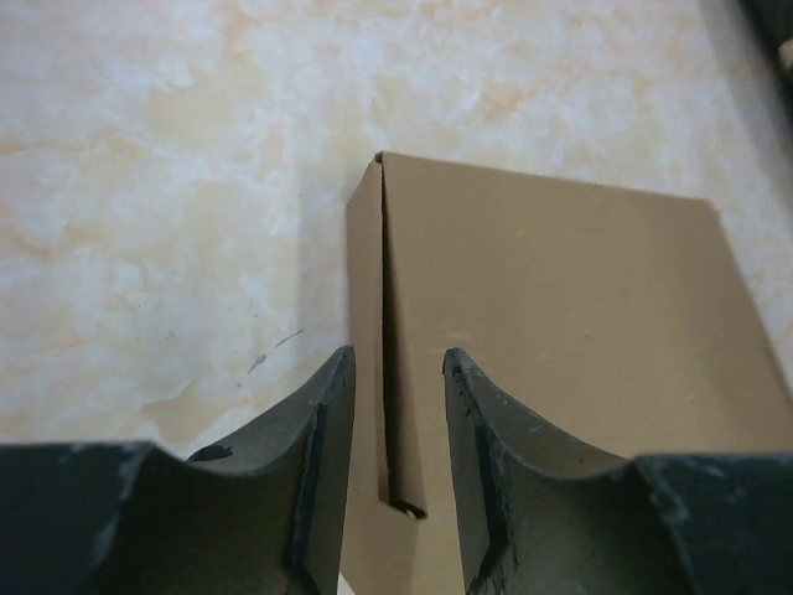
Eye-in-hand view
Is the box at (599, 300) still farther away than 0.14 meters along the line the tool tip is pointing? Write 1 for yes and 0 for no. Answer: 0
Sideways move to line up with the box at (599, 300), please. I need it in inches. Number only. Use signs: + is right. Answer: +4.2
